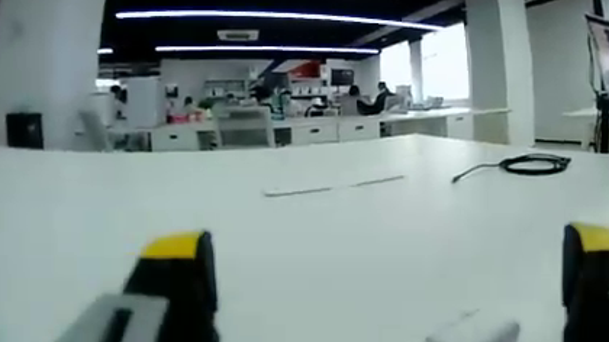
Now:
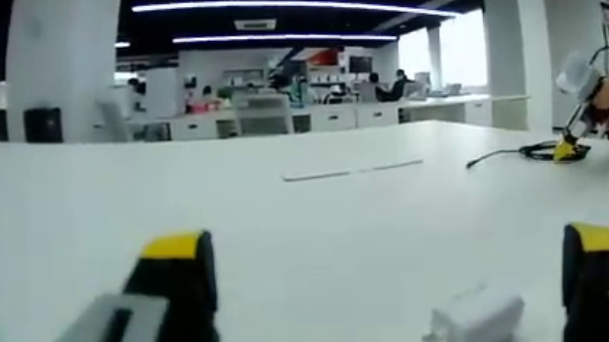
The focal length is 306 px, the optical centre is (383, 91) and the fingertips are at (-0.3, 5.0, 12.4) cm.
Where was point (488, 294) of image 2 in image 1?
[482, 319]
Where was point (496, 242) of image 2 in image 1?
[486, 261]
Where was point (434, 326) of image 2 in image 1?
out of view
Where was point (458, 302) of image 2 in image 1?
[452, 329]
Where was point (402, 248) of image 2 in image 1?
[389, 269]
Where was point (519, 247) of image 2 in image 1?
[510, 265]
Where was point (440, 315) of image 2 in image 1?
out of view
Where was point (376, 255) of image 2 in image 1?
[362, 277]
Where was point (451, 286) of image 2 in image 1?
[442, 309]
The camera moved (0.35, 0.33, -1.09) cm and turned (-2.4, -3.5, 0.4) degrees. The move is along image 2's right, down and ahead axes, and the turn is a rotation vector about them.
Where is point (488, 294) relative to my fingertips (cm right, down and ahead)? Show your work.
In image 1: (482, 319)
Lens distortion: too large to triangulate
Estimated depth ≈ 14.2 cm
Right of the camera ≈ 6.1 cm
Down from the camera ≈ 11.9 cm
From the fingertips = (right, down, depth) − fingertips = (6.1, 11.9, 14.2) − (-0.3, 5.0, 12.4) = (6.4, 6.9, 1.8) cm
Would closing now pinch that exact spot? no
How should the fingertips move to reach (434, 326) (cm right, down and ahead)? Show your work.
In image 1: out of view, so can't triangulate
Estimated depth ≈ 13.6 cm
Right of the camera ≈ 2.9 cm
Down from the camera ≈ 13.6 cm
From the fingertips = (right, down, depth) − fingertips = (2.9, 13.6, 13.6) − (-0.3, 5.0, 12.4) = (3.2, 8.6, 1.2) cm
Would closing now pinch that exact spot? no
